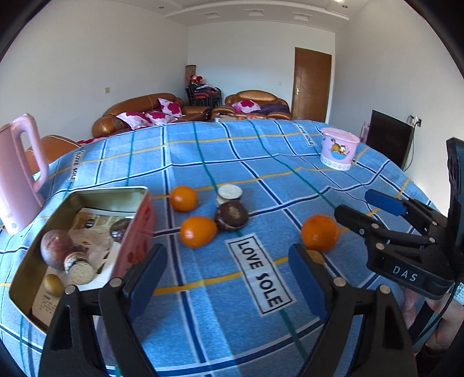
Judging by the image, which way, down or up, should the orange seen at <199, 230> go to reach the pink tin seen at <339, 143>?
up
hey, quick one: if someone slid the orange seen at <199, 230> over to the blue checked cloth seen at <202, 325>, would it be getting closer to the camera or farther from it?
closer
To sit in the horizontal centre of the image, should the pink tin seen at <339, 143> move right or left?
left
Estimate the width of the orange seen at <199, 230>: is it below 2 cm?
no
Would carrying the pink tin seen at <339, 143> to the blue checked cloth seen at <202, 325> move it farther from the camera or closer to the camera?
closer
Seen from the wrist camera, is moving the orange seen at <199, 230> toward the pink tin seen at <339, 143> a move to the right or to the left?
right
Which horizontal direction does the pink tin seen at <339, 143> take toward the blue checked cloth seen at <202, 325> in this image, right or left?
left
